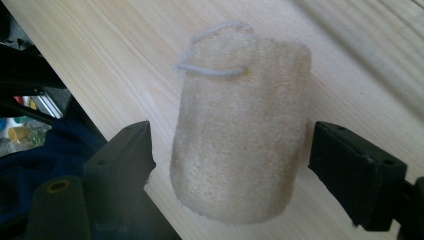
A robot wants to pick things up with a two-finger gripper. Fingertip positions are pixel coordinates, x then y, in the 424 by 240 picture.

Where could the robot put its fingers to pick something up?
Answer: [[176, 111], [331, 134]]

